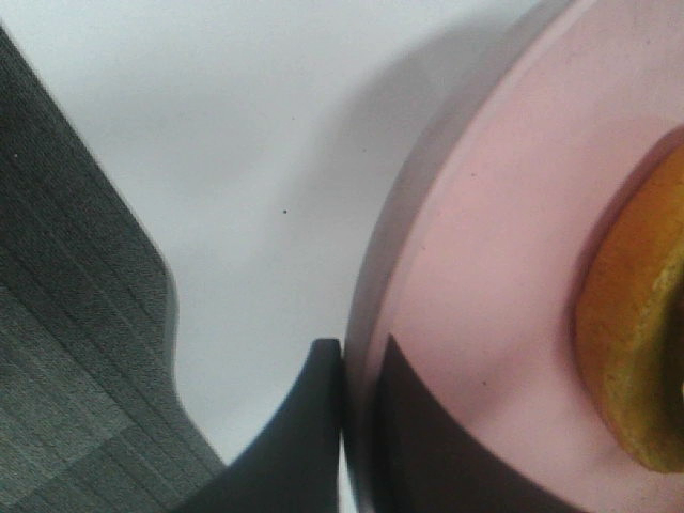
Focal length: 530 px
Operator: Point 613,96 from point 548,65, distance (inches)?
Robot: 0.9
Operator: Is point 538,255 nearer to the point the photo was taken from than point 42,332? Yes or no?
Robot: yes
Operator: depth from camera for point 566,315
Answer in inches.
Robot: 5.6
